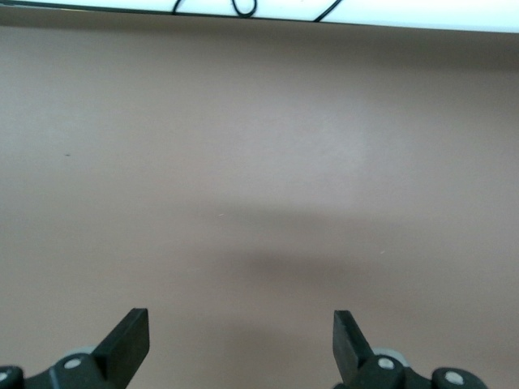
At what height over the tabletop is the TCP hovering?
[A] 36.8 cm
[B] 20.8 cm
[A] 36.8 cm
